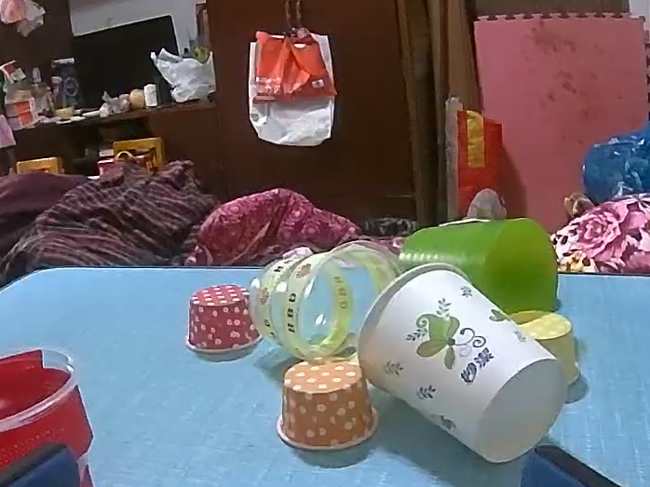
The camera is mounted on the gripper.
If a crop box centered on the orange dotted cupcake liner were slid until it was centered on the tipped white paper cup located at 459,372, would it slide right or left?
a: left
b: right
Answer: b: right
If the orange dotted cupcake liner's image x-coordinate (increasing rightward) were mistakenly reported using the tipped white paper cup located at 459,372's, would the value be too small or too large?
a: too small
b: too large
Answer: b: too large
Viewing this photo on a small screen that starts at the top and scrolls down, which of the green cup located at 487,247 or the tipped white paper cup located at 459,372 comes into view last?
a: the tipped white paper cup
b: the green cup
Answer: a: the tipped white paper cup
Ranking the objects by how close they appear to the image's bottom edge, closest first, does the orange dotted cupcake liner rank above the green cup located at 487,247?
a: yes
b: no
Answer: a: yes
